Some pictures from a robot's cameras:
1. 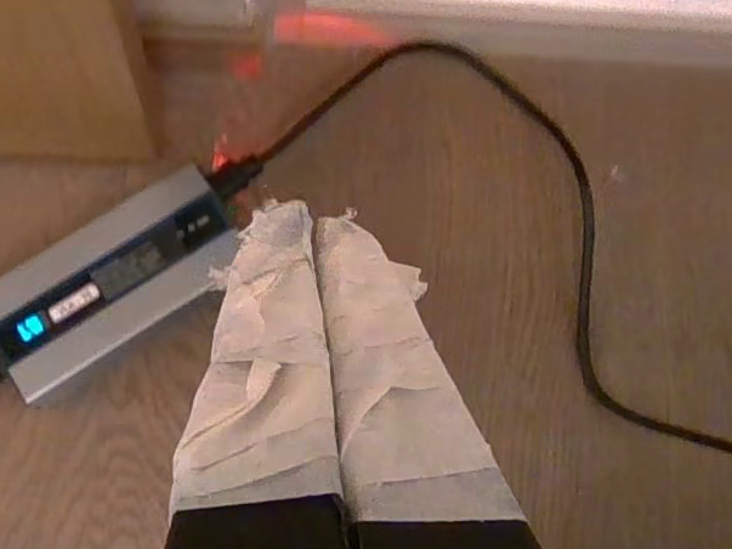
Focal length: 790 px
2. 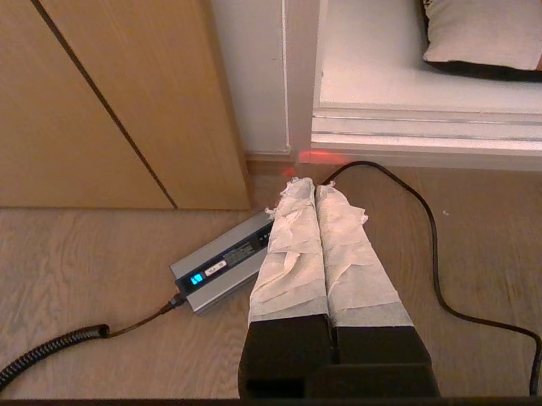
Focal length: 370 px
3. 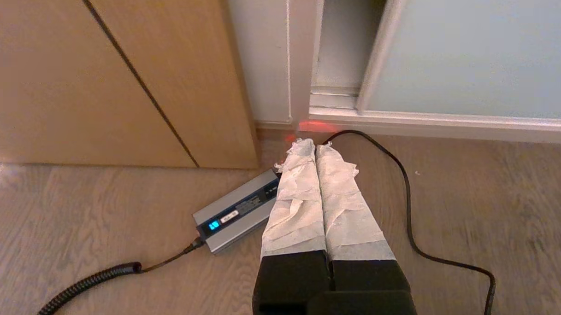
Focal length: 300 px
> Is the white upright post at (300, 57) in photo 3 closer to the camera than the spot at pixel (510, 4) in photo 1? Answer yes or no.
Yes
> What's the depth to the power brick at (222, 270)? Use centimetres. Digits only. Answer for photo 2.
69.4
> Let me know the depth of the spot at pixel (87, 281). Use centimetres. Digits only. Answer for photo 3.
66.5
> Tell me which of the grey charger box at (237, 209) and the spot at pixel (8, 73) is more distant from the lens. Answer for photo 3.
grey charger box at (237, 209)
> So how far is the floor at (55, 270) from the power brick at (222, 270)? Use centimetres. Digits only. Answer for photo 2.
36.6
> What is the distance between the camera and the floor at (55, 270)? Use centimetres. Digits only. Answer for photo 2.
76.5
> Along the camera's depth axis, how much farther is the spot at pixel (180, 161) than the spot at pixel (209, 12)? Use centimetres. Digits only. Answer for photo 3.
38.4
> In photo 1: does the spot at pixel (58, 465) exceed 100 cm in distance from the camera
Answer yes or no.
No
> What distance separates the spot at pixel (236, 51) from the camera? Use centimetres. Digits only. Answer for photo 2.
55.8
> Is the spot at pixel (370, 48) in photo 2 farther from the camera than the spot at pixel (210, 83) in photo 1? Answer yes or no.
Yes
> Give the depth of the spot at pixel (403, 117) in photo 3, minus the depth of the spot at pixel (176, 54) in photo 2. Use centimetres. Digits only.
36.4
